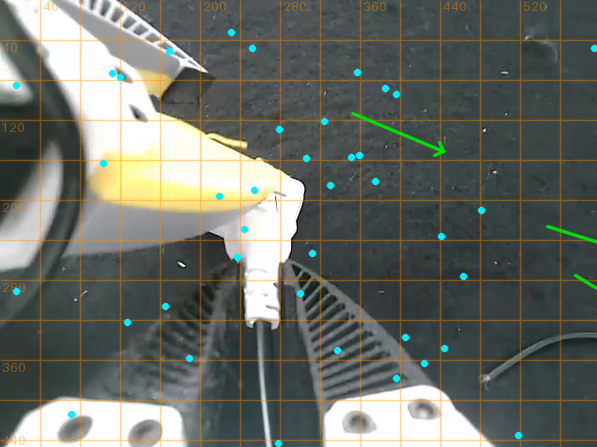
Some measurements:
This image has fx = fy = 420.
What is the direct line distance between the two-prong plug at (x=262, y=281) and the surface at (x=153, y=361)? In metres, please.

0.044

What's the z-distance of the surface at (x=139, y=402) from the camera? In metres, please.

0.078

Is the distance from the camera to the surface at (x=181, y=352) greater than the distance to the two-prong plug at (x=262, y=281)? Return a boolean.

False

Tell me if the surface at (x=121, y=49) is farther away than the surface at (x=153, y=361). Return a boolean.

True

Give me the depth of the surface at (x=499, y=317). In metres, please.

0.183

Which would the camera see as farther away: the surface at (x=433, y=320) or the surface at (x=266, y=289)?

surface at (x=433, y=320)

